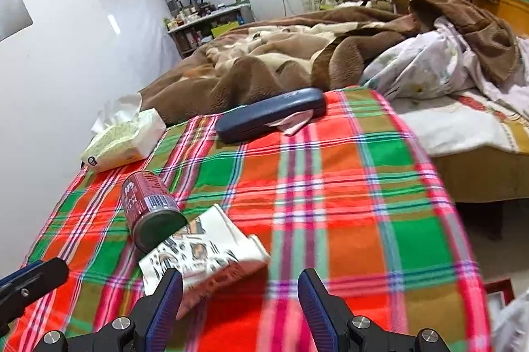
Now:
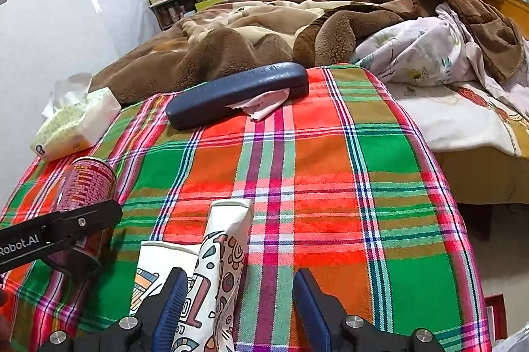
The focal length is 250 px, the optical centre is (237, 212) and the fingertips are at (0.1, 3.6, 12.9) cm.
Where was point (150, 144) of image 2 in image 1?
[204, 154]
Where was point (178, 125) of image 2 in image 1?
[226, 140]
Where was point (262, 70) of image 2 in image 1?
[290, 95]
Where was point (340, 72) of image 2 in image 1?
[351, 94]
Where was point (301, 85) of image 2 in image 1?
[321, 106]
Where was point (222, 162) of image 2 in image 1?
[266, 165]
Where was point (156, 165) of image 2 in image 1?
[213, 169]
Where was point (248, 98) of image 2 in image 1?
[281, 118]
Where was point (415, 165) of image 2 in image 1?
[411, 160]
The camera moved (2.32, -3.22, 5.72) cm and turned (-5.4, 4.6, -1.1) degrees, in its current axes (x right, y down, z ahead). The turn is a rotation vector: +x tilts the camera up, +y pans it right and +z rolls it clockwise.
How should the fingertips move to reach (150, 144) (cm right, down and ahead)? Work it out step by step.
Same point in image 1: (204, 154)
Lens distortion: too large to triangulate
Estimated depth: about 23.6 cm
Right of the camera: about -8.8 cm
Down from the camera: about -7.0 cm
From the fingertips = (right, down, depth) - fingertips = (-8.8, -7.0, 23.6) - (0.1, 3.6, 12.9) = (-8.9, -10.6, 10.7) cm
Between the fingers? no
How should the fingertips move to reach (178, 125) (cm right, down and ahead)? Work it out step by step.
Same point in image 1: (226, 140)
Lens distortion: too large to triangulate
Estimated depth: about 23.3 cm
Right of the camera: about -5.9 cm
Down from the camera: about -8.6 cm
From the fingertips = (right, down, depth) - fingertips = (-5.9, -8.6, 23.3) - (0.1, 3.6, 12.9) = (-6.0, -12.2, 10.4) cm
Between the fingers? no
